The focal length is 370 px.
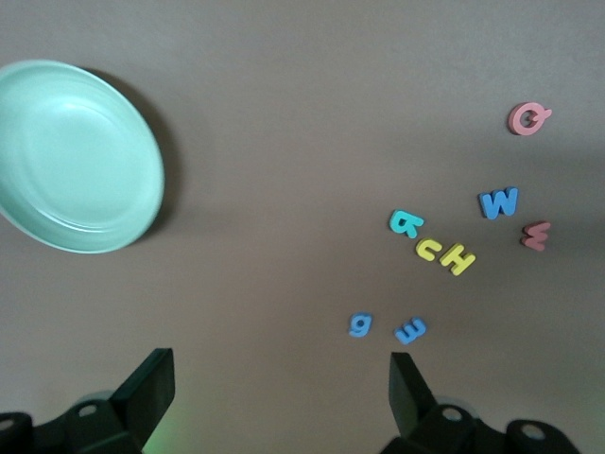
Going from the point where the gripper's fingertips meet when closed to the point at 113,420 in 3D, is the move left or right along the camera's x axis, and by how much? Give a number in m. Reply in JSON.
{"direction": "left", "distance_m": 0.044}

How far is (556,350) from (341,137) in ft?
1.343

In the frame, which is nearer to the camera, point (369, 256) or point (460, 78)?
point (460, 78)

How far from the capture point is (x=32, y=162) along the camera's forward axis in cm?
39.8

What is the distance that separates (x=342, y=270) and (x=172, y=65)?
290 millimetres

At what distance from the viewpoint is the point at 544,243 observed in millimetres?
432

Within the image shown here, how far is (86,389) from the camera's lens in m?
0.523

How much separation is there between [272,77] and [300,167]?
9.6cm

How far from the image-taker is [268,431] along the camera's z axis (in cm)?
55.2

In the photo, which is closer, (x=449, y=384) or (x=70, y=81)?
(x=70, y=81)

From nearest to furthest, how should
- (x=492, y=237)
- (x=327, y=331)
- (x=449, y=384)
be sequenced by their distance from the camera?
(x=492, y=237), (x=327, y=331), (x=449, y=384)

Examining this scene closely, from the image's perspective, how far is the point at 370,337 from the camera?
484mm

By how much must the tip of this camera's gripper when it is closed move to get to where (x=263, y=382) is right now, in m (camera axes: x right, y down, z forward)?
(-0.049, 0.151, 0.351)

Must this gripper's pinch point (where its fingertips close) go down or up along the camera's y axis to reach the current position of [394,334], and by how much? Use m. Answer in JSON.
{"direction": "down", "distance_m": 0.074}

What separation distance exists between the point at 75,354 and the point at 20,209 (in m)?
0.215

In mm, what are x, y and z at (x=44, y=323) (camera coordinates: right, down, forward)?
(-345, 122, 480)

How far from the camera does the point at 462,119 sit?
1.250ft

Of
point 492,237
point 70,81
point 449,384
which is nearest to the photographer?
point 70,81

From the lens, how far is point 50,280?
0.456 metres

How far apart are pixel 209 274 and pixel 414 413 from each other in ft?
1.207

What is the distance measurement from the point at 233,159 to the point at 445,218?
25.0cm

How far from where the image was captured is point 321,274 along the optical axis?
0.450m

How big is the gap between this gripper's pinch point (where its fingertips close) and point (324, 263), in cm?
28.3

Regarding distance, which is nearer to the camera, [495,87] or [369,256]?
[495,87]

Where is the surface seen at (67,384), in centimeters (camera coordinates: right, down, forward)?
(-34.1, 22.0, 52.0)

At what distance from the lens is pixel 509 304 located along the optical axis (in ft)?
1.519

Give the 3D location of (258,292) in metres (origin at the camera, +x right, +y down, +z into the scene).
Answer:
(-0.059, 0.077, 0.460)
